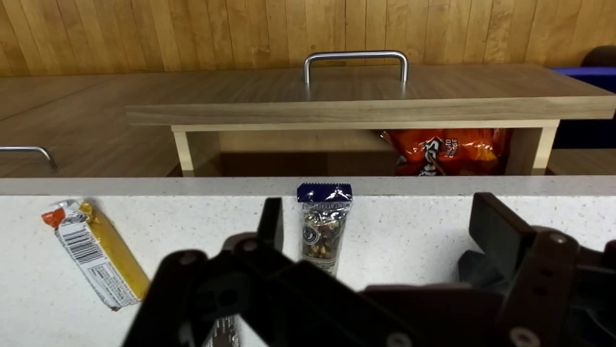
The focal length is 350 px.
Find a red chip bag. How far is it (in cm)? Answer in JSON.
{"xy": [448, 149], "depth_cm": 37.2}
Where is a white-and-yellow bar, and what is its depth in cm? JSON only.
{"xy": [104, 262], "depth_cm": 32.0}
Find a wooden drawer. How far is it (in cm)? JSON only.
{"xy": [366, 111], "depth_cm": 31.2}
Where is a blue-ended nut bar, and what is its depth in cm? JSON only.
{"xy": [323, 236], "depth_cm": 29.7}
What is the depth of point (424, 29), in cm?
101.5
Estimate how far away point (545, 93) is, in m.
0.306
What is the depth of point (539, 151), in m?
0.332
